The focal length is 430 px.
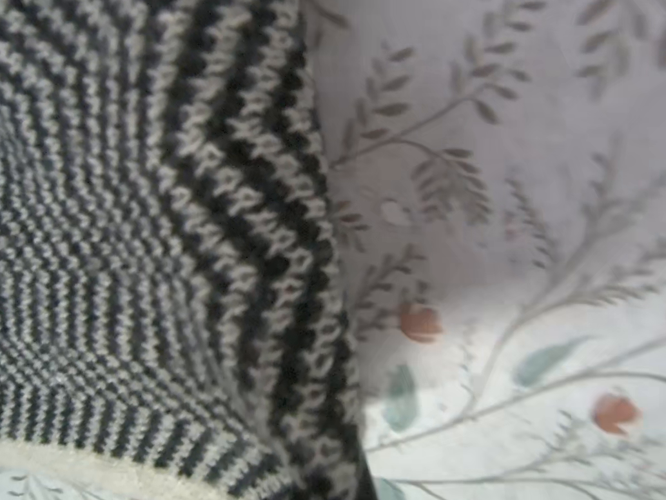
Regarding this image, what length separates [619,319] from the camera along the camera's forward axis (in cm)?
11.1

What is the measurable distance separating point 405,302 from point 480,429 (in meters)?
0.044

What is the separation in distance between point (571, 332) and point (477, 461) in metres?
0.049

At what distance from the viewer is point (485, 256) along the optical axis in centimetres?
11.6

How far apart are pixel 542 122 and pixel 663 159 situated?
0.090 ft

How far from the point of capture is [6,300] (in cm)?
15.6

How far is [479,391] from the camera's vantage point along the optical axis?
129mm

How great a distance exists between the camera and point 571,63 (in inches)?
3.80

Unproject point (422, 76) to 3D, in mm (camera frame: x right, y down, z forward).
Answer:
(22, -40, 106)

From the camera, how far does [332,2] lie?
106 mm

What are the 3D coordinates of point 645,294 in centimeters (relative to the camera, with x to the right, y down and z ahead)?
(7.8, 1.0, 10.8)

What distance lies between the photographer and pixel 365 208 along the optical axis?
4.75 inches

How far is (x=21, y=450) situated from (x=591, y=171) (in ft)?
0.795

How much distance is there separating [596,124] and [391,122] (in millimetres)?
48

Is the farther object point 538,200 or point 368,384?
point 368,384

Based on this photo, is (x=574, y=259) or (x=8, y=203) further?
(x=8, y=203)

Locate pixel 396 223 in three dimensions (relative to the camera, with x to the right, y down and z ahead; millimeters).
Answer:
(17, -7, 119)

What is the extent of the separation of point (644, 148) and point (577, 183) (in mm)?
15

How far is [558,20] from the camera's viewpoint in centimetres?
9.4

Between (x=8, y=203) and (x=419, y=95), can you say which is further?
(x=8, y=203)

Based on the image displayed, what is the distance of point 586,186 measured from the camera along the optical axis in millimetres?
104
